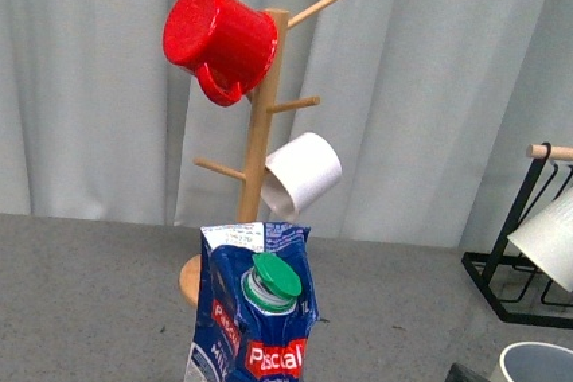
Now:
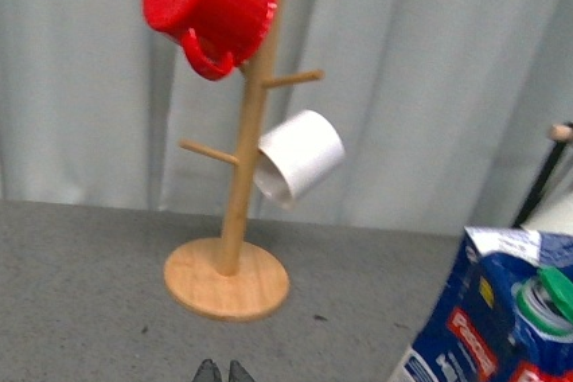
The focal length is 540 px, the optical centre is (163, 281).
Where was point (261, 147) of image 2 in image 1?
[267, 165]
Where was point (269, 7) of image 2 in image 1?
[273, 44]
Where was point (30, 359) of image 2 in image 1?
[60, 354]
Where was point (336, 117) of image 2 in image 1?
[336, 139]
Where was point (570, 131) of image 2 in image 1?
[547, 149]
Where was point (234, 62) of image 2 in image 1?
[242, 91]
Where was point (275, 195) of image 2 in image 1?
[280, 209]
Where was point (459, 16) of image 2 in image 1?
[445, 49]
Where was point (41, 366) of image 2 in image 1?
[70, 359]
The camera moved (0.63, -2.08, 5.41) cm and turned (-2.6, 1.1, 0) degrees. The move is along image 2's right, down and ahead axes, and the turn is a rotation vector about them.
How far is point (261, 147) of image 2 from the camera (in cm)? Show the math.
Same point in image 1: (267, 165)
Lens distortion: small
Without the rotation = (267, 165) rotated by (2.6, -1.1, 0) degrees = (257, 140)
Shift in y = 140 - 147 = -7 px, too small to triangulate
Depth by eye ≈ 48.1 cm
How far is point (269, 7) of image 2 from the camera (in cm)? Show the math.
Same point in image 1: (273, 44)
Lens distortion: small
Without the rotation = (273, 44) rotated by (2.6, -1.1, 0) degrees = (264, 15)
Shift in y = 15 - 7 = 8 px, too small to triangulate
Depth by eye ≈ 37.9 cm
